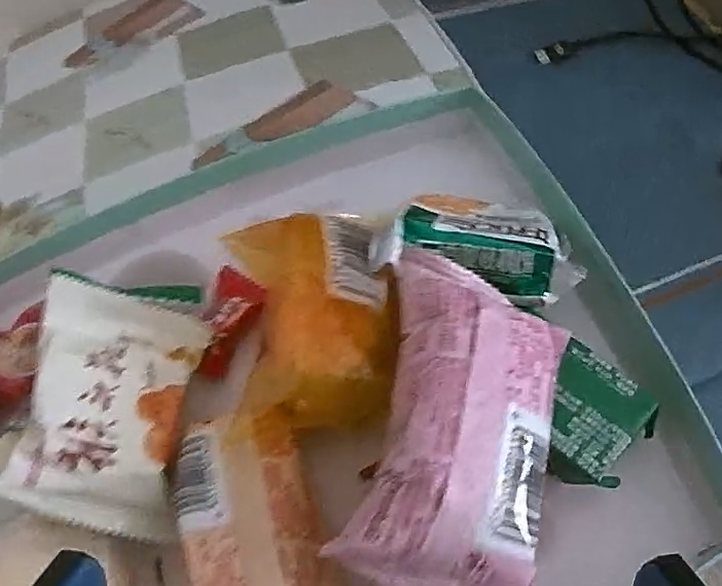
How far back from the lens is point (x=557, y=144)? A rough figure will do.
around 0.31 meters
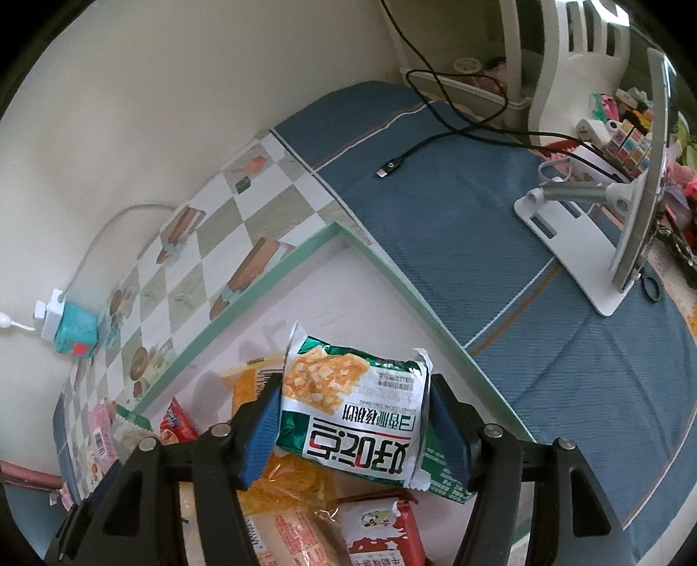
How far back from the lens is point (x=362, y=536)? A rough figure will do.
around 0.11 meters
